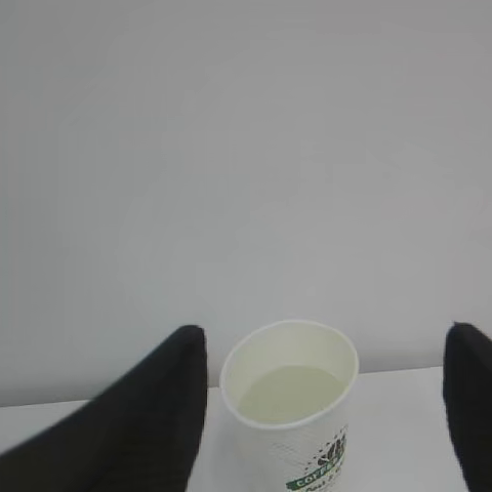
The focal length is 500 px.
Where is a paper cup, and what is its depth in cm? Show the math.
Pixel: (298, 455)
Edges: (226, 405), (343, 405)
Apparent size = 343 - 226 = 117 px
Actual size ~ 6.4 cm
Depth = focal length * actual size / apparent size = 500 * 6.4 / 117 = 27.4 cm
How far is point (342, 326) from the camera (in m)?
0.466
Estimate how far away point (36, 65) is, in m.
0.329
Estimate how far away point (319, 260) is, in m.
0.427
